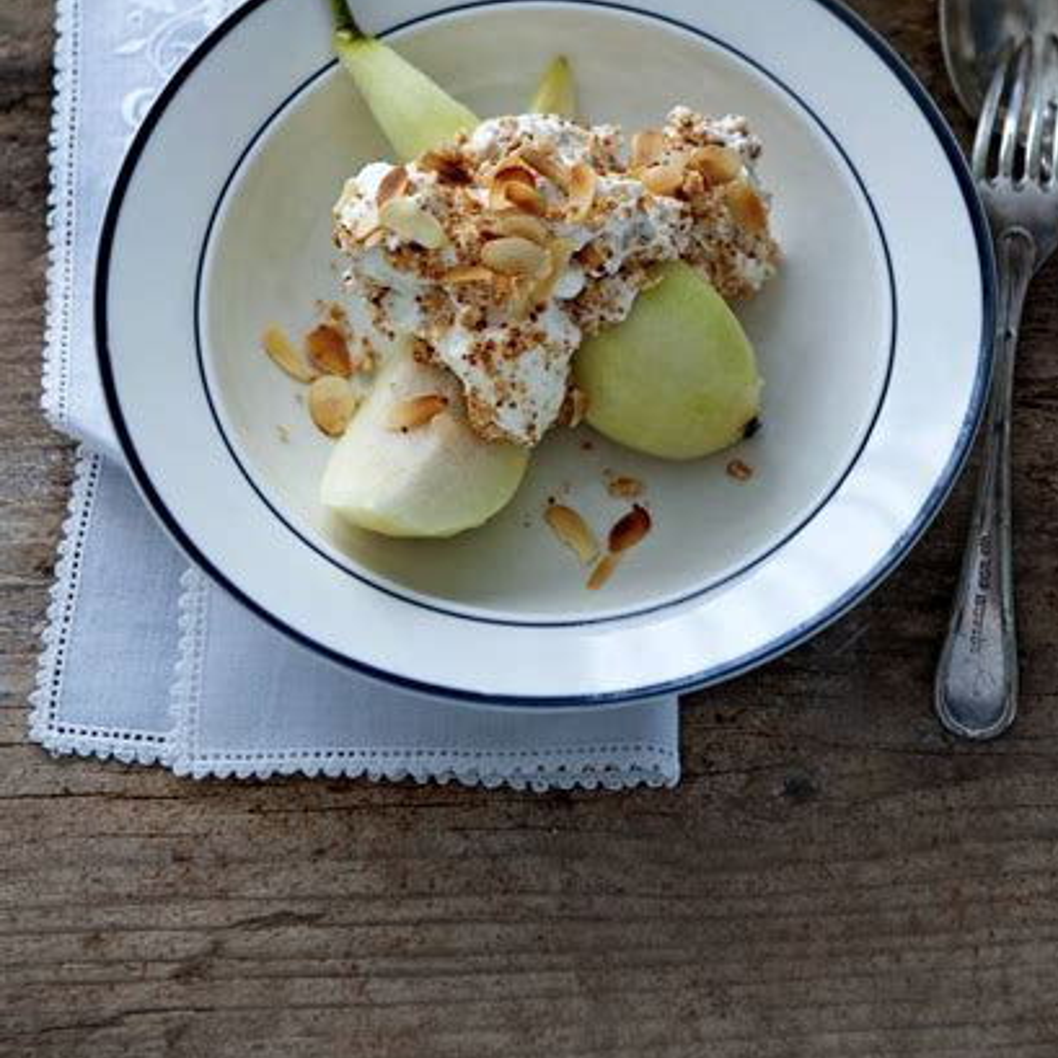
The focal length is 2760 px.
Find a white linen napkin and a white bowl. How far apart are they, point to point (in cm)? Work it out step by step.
White linen napkin: pixel (109, 71), depth ≈ 70.9 cm
White bowl: pixel (813, 324), depth ≈ 66.6 cm
Gap across the image ≈ 18.9 cm
Depth gap = 70.9 − 66.6 = 4.3 cm
Straight-line distance = √(gap across the image² + depth gap²) = √(18.9² + 4.3²) = 19.4 cm
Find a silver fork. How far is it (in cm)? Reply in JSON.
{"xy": [1020, 252], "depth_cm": 68.9}
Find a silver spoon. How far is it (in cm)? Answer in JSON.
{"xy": [979, 27], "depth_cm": 71.4}
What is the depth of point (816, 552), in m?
0.631
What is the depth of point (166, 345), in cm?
64.2
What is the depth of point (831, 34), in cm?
67.0
